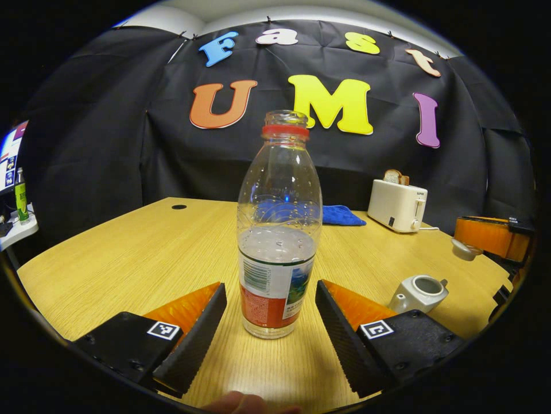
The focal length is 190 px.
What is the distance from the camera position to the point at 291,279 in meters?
0.111

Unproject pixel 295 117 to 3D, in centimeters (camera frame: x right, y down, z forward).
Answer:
(1.2, -6.2, 10.0)

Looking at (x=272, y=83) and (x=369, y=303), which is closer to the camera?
(x=369, y=303)

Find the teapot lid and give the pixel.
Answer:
[463,248]

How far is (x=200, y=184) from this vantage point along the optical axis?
690 mm

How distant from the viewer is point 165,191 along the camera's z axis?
28.11 inches

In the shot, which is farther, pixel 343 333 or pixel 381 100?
pixel 381 100

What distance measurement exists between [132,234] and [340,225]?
0.547 m

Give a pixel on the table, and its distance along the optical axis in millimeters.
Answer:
(138, 258), 241 millimeters

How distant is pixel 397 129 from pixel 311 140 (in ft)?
1.266

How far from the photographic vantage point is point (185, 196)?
72.4 centimetres

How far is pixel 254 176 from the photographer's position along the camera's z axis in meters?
0.106

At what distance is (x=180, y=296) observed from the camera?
7.23 inches

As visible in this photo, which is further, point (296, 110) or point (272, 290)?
point (296, 110)

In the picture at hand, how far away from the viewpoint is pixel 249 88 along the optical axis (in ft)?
1.971

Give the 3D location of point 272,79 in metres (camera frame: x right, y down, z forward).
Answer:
(-0.010, -0.599, 0.584)

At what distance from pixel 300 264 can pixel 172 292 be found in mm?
188

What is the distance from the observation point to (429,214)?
2.062 feet

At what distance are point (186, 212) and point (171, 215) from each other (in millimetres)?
51
